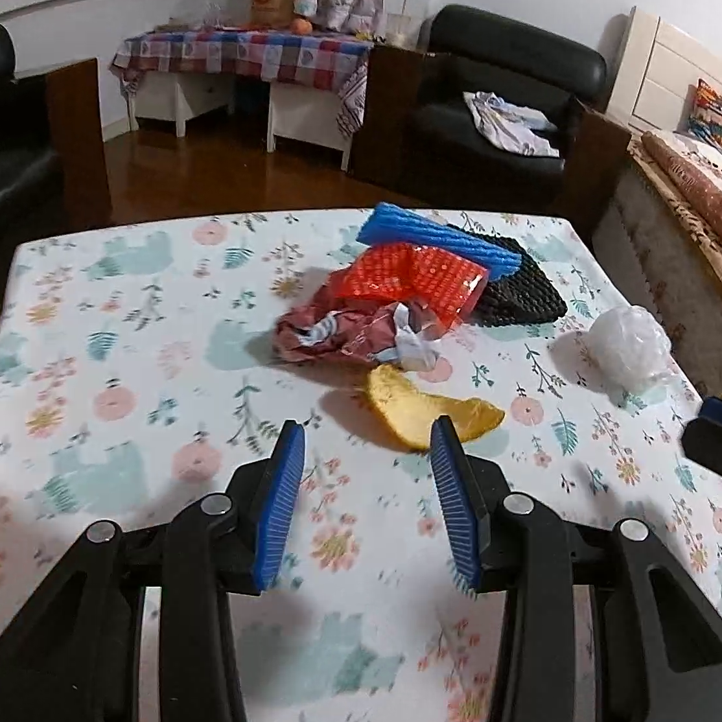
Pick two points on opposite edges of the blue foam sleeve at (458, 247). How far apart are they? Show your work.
True span ~ 9.1 cm
Endpoints: (365, 221), (520, 264)
Span in pixels = sqrt((520 - 365)**2 + (264 - 221)**2) = 161 px
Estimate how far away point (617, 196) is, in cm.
107.1
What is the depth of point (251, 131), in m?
1.729
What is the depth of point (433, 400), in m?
0.205
